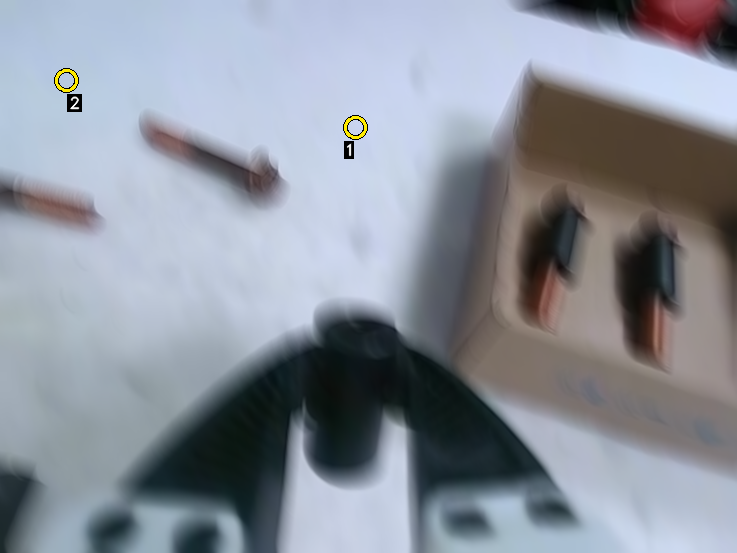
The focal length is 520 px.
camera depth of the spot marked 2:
27 cm
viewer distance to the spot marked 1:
28 cm
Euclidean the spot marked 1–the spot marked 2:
15 cm
